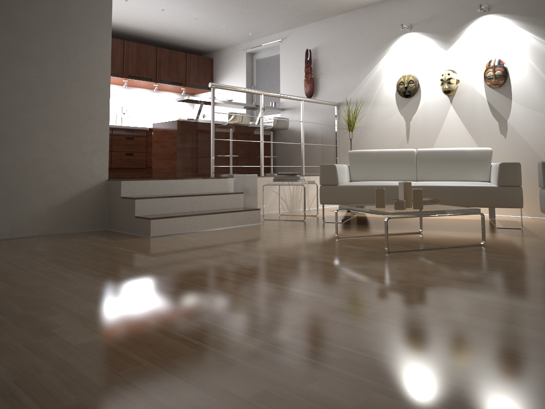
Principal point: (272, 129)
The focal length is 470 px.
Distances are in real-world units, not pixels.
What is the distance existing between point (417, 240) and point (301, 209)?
2736 mm

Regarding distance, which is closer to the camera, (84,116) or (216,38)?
(84,116)

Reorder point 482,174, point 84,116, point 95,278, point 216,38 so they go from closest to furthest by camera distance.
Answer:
point 95,278, point 84,116, point 482,174, point 216,38

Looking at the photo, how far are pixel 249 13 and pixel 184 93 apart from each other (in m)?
2.97

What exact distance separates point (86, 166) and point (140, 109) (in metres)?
4.52

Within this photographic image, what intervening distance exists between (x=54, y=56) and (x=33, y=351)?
3.14 meters

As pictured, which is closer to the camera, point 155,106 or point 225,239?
point 225,239

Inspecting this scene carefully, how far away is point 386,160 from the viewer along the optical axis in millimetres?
4972

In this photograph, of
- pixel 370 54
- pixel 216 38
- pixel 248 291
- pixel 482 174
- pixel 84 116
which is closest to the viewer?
pixel 248 291

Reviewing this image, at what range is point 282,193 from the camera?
586cm

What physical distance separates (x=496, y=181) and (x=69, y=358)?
374 centimetres

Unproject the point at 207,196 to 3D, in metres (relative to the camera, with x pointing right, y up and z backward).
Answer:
(-0.61, -0.63, -4.42)

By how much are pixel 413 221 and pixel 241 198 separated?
1754 millimetres

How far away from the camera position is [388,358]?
4.27 feet

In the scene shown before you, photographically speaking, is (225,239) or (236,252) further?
(225,239)

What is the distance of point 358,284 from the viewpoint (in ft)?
7.00

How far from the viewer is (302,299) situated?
189 cm

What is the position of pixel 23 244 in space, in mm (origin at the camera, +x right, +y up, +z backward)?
(-1807, -830, -3385)

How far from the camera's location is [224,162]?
6861mm

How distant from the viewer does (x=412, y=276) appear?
228 centimetres

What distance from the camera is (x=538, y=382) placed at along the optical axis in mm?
1151

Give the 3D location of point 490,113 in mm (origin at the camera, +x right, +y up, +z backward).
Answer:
(2476, 183, -5282)

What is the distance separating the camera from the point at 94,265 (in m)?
2.61
